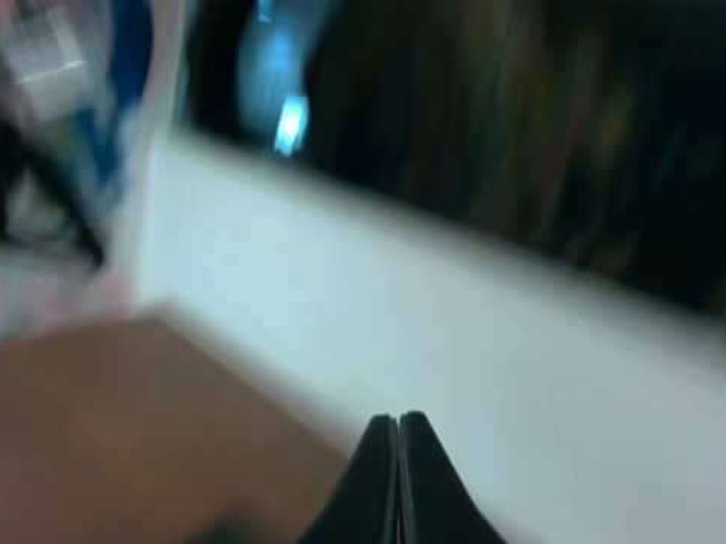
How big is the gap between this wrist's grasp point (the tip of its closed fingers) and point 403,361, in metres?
0.748

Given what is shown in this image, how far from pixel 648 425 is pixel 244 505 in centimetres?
55.0

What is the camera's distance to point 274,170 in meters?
1.022

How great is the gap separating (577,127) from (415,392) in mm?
485

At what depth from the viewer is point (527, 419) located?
70.3cm

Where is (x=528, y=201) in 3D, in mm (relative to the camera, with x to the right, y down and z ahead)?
(256, -108, 743)

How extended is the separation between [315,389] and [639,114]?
0.718m

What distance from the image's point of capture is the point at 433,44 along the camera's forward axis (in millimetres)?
810

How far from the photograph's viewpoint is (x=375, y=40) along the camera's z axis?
878mm

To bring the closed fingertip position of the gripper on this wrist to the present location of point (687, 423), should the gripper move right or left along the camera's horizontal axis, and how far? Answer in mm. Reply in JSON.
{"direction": "right", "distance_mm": 394}

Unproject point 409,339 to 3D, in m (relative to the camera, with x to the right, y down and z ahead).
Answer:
(0.078, 0.113, 0.821)

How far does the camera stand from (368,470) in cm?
6.9

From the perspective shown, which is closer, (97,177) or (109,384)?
(109,384)

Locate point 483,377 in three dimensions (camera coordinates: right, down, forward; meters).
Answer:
(0.185, 0.161, 0.742)

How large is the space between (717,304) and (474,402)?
36.1 cm

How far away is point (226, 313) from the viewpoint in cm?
111.3

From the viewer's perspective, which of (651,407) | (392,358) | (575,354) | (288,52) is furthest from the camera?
(288,52)

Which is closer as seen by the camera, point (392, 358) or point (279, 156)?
point (392, 358)

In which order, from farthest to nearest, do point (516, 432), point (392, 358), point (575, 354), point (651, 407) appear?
point (392, 358)
point (516, 432)
point (575, 354)
point (651, 407)

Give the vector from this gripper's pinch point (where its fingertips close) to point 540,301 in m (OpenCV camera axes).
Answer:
(0.245, 0.007, 0.583)

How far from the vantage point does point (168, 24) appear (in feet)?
3.736

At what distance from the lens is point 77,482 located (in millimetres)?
674

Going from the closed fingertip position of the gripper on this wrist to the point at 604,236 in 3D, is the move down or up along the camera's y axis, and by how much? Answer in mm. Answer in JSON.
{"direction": "up", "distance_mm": 85}

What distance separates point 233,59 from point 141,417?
76.7 cm

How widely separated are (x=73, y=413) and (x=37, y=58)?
2.271ft

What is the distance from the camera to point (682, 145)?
2.021ft

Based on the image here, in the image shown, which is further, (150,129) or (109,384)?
(150,129)
